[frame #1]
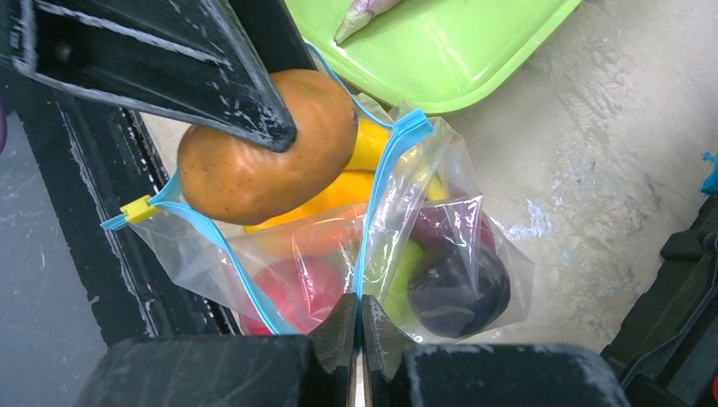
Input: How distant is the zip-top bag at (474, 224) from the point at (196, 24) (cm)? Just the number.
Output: 15.8
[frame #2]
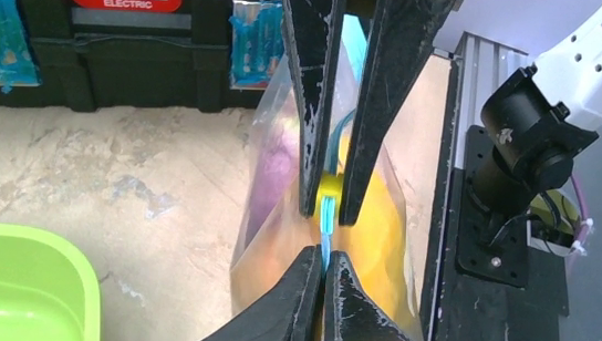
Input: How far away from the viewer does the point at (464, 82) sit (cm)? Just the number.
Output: 61.0
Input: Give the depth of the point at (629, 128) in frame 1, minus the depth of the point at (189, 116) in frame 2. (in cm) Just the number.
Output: -20.0
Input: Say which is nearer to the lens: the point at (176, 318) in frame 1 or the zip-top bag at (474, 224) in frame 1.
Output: zip-top bag at (474, 224) in frame 1
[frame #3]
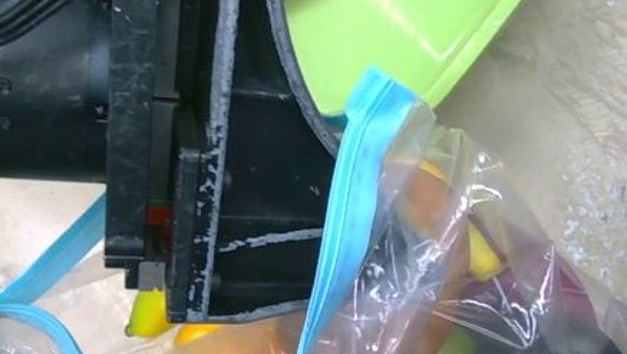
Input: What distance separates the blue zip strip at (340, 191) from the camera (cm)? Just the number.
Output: 16.2
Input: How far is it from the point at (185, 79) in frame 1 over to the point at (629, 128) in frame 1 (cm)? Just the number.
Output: 34.2
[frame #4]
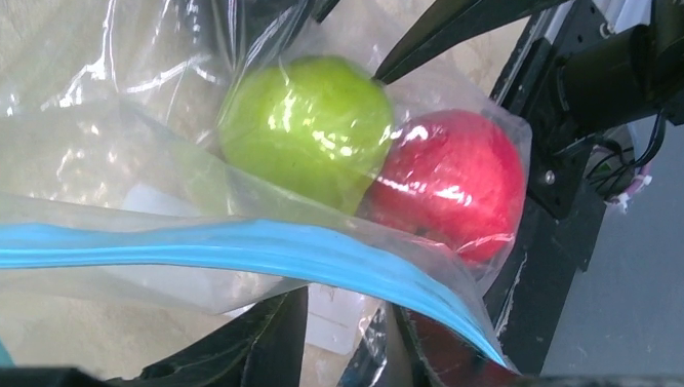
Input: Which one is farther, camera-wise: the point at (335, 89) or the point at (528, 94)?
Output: point at (528, 94)
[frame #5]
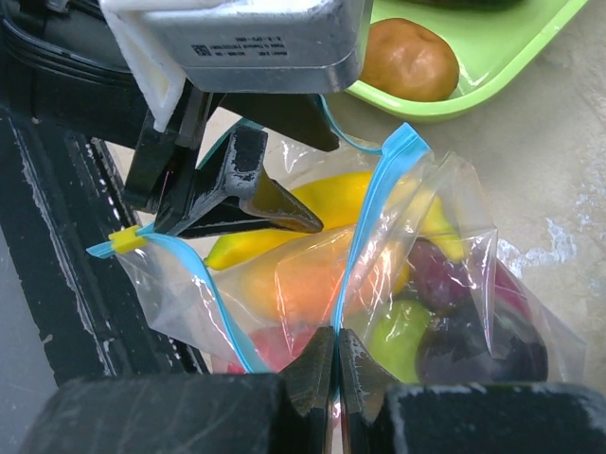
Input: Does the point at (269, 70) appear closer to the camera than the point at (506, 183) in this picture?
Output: Yes
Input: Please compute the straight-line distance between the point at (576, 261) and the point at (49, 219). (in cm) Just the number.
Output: 44.4
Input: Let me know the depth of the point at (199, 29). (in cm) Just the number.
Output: 7.7
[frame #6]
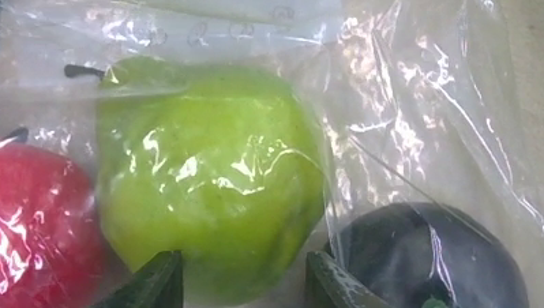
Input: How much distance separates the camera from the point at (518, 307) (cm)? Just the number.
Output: 16.7
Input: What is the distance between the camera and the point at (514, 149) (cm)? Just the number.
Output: 22.1
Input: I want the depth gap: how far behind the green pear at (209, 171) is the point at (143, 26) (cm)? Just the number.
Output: 6.4
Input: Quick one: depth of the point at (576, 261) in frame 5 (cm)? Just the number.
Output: 27.1
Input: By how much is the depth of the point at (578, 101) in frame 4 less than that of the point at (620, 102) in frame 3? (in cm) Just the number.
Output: 4.8
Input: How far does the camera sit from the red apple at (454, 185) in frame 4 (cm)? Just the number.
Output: 18.4
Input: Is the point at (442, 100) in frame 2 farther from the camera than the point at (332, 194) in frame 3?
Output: Yes
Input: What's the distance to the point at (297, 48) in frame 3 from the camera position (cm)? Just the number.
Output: 39.5
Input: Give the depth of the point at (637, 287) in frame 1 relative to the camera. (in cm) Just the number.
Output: 29.6
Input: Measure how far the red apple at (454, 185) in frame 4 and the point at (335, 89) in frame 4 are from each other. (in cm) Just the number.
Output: 6.3
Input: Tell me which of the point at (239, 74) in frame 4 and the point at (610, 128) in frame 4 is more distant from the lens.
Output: point at (610, 128) in frame 4
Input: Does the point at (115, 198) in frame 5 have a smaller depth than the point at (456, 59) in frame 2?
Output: Yes
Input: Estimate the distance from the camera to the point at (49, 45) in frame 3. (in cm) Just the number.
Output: 15.3
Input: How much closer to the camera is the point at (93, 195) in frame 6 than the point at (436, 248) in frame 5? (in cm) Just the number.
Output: 7.3
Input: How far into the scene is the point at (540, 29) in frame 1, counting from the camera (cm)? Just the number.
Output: 24.9
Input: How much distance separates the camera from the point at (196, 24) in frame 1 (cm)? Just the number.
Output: 11.4
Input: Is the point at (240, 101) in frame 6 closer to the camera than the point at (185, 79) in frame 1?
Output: No
